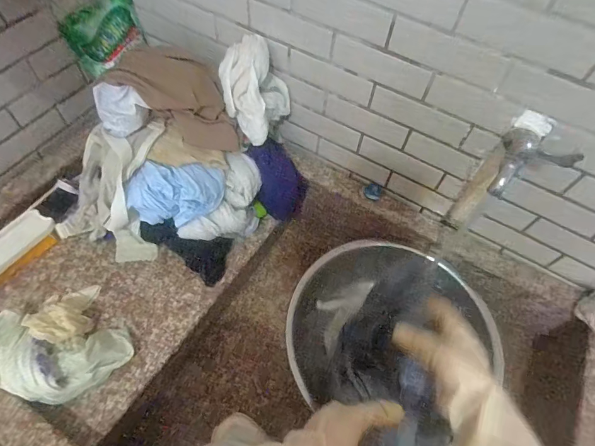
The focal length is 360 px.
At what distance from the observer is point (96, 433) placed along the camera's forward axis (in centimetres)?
49.1

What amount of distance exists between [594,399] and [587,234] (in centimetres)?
23.4

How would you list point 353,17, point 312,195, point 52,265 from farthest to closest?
point 312,195 > point 52,265 > point 353,17

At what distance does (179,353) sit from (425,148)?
22.07 inches

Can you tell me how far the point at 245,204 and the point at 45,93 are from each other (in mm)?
422

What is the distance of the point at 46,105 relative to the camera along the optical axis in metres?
0.68

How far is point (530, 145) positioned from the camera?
409mm

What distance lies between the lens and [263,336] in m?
0.72

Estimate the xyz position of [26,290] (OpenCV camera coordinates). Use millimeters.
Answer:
(-450, 112, 601)

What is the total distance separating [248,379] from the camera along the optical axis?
68.1 cm

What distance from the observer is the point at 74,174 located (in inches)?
28.82

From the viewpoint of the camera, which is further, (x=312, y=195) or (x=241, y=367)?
(x=312, y=195)

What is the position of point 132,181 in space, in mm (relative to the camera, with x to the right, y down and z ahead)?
(-258, -65, 564)

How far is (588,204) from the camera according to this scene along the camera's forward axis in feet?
1.62

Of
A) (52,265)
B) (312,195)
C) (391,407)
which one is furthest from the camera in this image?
(312,195)

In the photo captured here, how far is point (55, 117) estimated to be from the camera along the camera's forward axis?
0.70m

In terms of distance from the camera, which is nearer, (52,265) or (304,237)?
(52,265)

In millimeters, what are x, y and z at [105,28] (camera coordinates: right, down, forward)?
(-369, -374, 696)

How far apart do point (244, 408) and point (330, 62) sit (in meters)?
0.61

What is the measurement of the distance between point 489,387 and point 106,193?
0.59 metres

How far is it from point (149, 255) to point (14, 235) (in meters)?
0.22

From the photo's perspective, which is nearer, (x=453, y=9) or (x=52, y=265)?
(x=453, y=9)

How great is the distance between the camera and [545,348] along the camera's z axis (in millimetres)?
676
